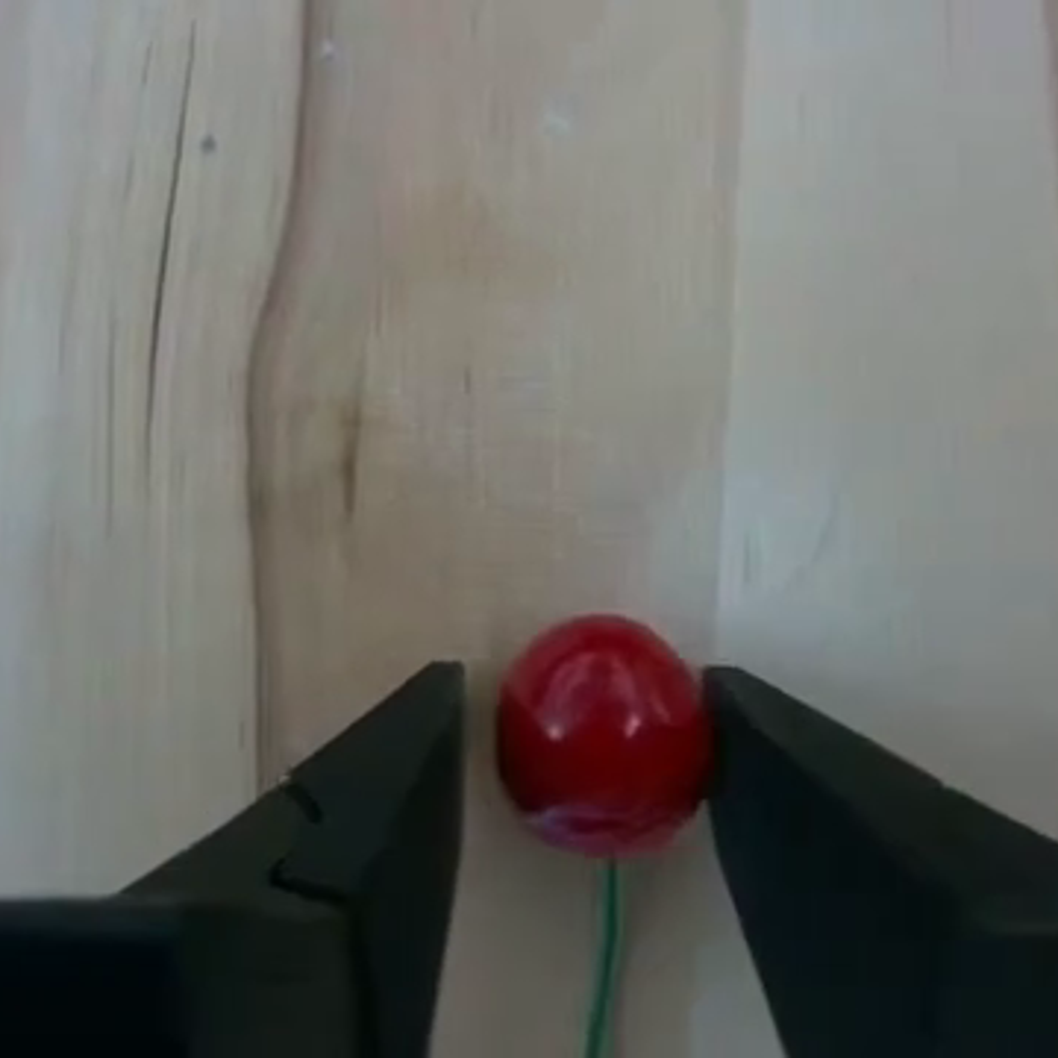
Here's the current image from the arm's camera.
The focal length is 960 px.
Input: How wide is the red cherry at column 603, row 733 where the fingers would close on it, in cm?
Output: It's about 2.2 cm across.
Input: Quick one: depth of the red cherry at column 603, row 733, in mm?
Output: Its depth is about 95 mm.
